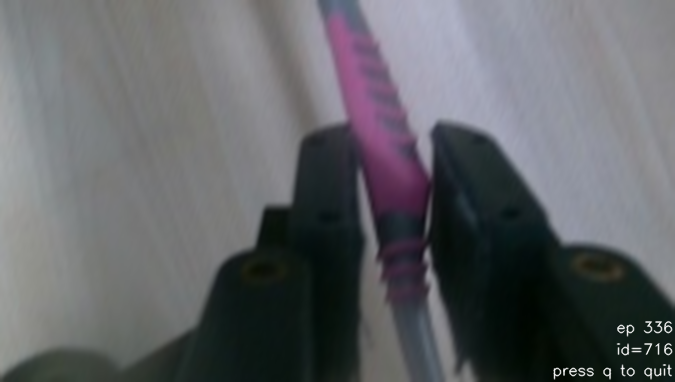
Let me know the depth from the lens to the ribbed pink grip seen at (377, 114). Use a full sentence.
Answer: The camera is separated from the ribbed pink grip seen at (377, 114) by 9.5 centimetres.
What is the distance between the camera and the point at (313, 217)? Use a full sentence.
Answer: The distance between the lens and the point at (313, 217) is 7.9 centimetres.
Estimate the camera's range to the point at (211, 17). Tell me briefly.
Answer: The point at (211, 17) is at a depth of 18.0 centimetres.
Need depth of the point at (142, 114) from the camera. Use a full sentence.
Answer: The distance from the camera to the point at (142, 114) is 18.1 centimetres.
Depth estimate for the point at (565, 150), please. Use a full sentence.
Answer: Judging by eye, the point at (565, 150) is 17.9 centimetres from the camera.
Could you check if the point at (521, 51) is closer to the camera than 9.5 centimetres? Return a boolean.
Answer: False
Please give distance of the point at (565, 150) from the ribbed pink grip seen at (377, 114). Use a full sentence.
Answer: From the point at (565, 150) to the ribbed pink grip seen at (377, 114) it is 10.4 centimetres.
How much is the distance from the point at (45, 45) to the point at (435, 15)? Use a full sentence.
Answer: The estimated distance from the point at (435, 15) to the point at (45, 45) is 12.0 centimetres.
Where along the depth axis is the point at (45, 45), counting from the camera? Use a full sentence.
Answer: From the lens, the point at (45, 45) is about 18.0 centimetres away.
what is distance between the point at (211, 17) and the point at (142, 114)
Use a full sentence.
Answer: As the crow flies, the point at (211, 17) to the point at (142, 114) is 3.6 centimetres.
